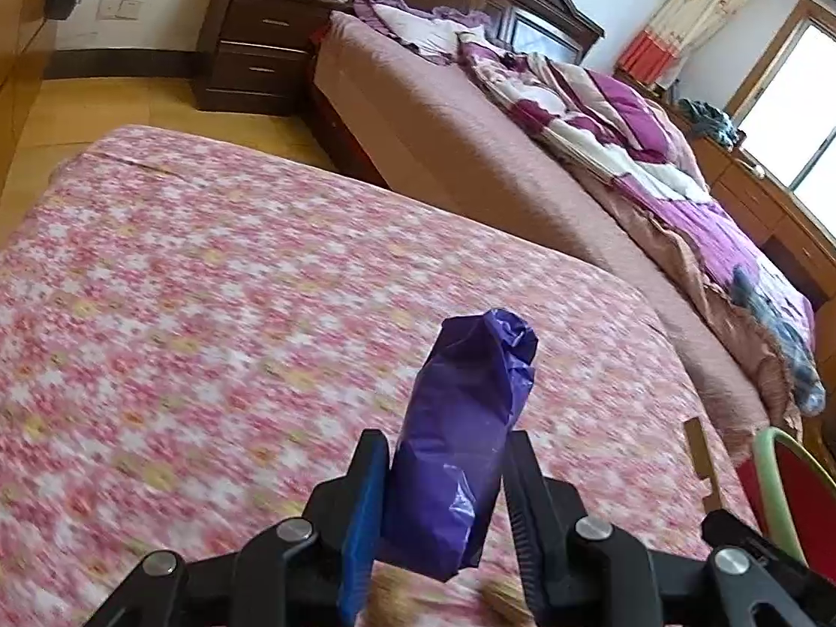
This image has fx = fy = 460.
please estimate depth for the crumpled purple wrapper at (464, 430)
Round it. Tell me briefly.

I'd estimate 0.11 meters.

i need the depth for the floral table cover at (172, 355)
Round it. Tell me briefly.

The camera is 0.19 meters from the floral table cover at (172, 355).

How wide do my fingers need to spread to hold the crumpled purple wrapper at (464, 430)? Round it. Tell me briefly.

0.03 meters

